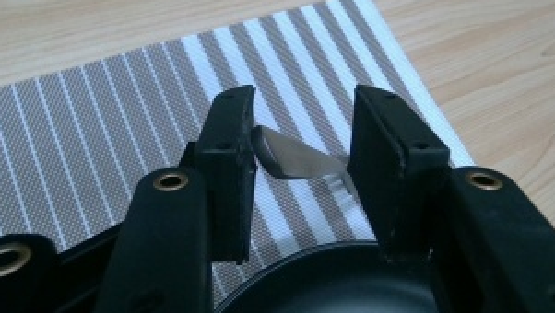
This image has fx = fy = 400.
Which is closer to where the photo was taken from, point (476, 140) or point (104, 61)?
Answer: point (104, 61)
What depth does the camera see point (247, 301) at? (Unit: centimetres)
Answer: 19.4 centimeters
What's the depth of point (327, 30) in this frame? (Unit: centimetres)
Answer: 28.6 centimeters
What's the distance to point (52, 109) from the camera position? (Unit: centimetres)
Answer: 22.9 centimeters
